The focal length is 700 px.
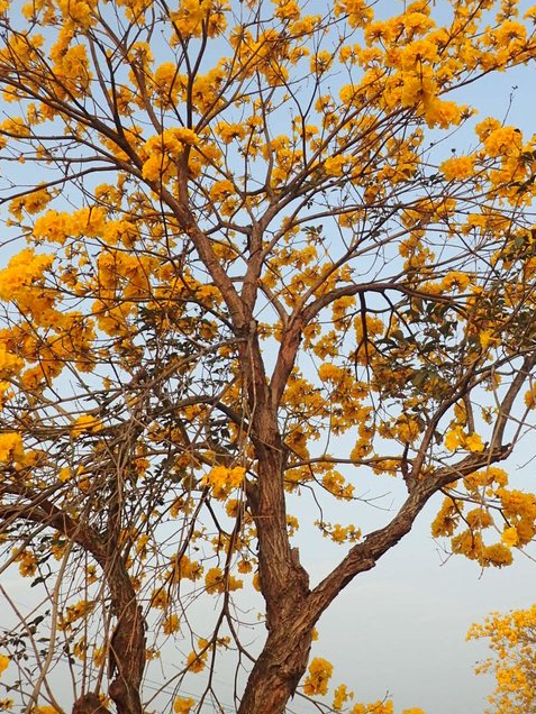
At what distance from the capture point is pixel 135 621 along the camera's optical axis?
110 inches

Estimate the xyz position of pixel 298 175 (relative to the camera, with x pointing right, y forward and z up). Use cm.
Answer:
(17, 385, 102)

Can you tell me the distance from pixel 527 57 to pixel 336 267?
1.60 meters

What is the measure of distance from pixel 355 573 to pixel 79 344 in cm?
166

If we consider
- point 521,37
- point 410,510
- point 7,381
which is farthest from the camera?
point 521,37

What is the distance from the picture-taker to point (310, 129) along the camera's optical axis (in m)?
4.27

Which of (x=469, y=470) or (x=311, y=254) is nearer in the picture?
(x=469, y=470)

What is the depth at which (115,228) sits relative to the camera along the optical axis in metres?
3.13

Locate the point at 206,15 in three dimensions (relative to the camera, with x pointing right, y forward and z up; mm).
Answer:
(-307, 3385, 1702)

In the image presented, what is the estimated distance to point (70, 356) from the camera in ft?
10.5

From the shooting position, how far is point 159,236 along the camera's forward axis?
402 cm

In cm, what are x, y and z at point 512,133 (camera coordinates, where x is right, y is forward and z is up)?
(125, 344, 115)

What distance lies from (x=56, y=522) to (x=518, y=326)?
7.06 feet

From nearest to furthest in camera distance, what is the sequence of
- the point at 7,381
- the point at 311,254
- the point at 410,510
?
the point at 7,381, the point at 410,510, the point at 311,254

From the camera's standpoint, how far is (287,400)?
4628 millimetres

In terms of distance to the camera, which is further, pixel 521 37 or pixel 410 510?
pixel 521 37

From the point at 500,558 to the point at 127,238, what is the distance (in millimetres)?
2445

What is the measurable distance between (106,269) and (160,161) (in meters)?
0.69

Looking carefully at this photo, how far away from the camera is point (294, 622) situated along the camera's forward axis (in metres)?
2.79

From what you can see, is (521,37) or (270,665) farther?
(521,37)

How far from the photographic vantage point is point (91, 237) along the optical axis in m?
2.98

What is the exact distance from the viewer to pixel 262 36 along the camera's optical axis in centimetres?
390

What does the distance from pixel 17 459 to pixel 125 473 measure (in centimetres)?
36
